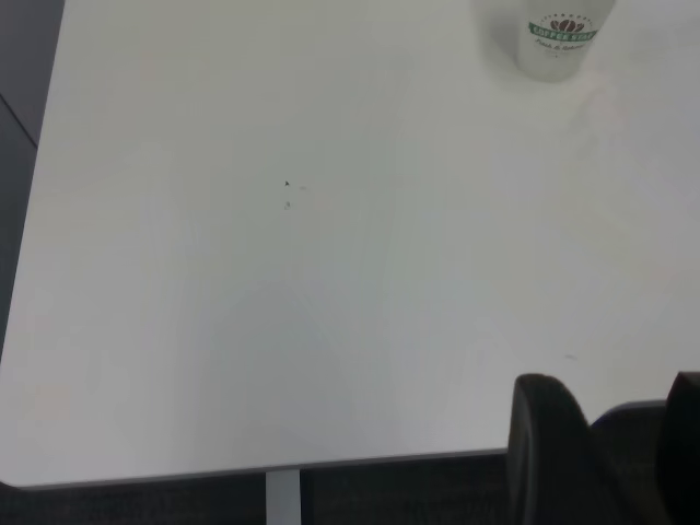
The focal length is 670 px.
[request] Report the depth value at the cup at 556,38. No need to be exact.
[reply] Approximately 0.56 m
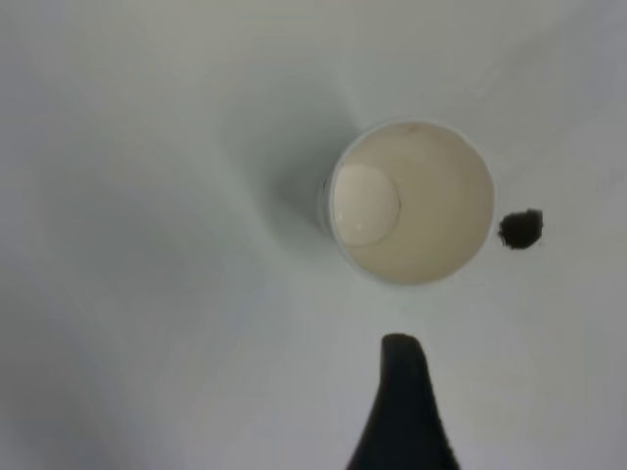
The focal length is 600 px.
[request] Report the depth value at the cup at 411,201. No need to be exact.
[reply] Approximately 0.40 m
